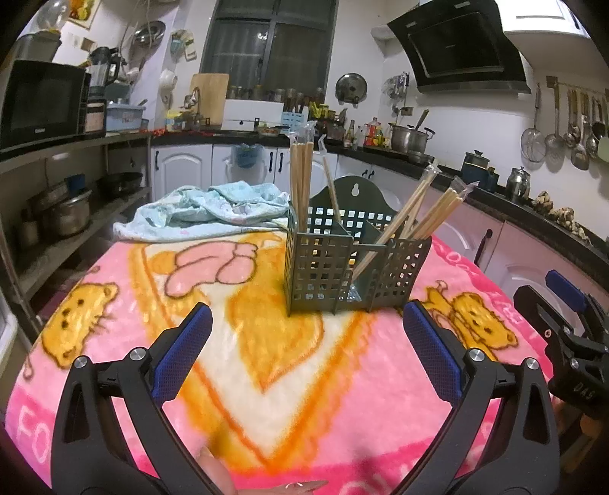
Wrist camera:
the point at (183,126) distance to camera	61.3in
the point at (284,400) depth estimate	6.7in
depth reading for the point at (270,329)	9.8in
nearer of the point at (105,231) and the point at (504,240)	the point at (504,240)
the point at (305,219)–the point at (504,240) distance	21.2in
depth reading for the point at (321,417)	6.3in
